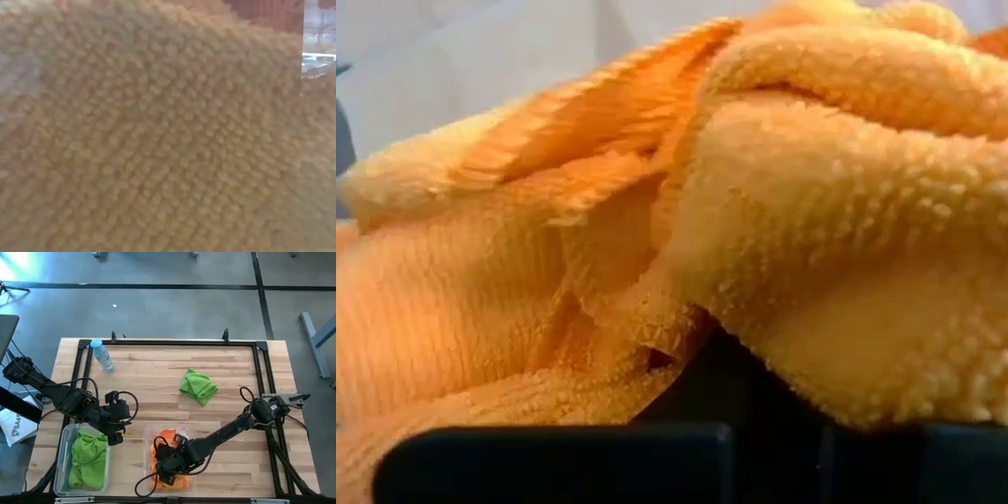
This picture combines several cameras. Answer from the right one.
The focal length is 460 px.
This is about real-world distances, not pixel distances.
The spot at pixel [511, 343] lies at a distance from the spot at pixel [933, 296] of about 8.4 cm.
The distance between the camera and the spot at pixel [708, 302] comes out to 7.8 cm.
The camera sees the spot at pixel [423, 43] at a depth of 17.5 cm.
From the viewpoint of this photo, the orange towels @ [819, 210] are 6.1 cm away.
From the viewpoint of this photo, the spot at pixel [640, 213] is 9.9 cm away.
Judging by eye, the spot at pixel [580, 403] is 8.8 cm from the camera.
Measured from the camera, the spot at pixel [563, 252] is 9.9 cm away.
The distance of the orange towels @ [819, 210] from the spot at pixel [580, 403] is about 5.8 cm.
